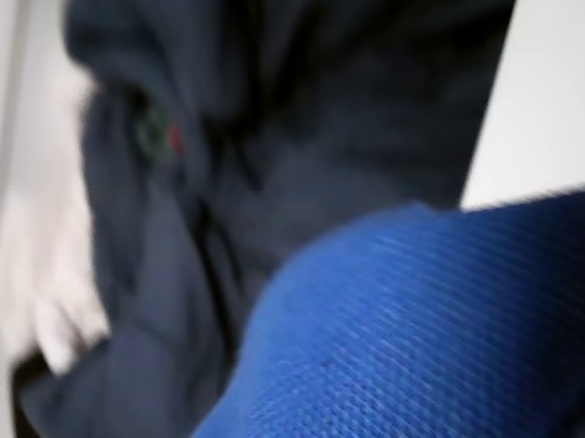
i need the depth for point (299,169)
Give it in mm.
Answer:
528
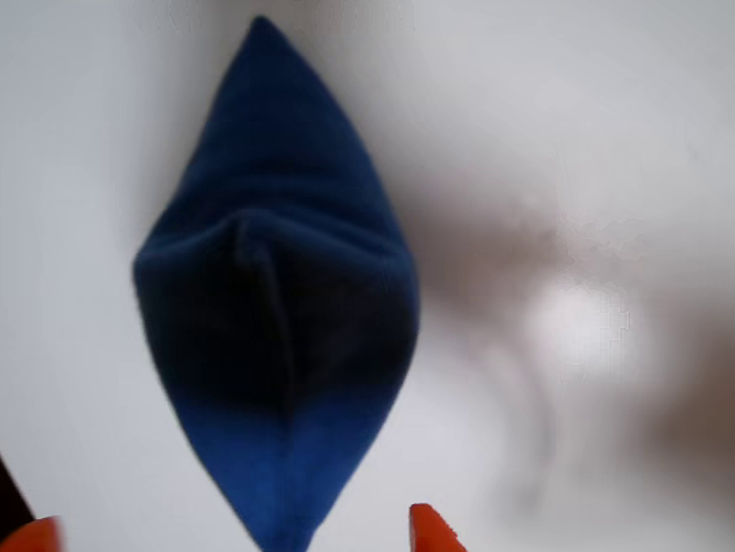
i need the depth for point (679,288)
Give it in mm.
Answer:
178
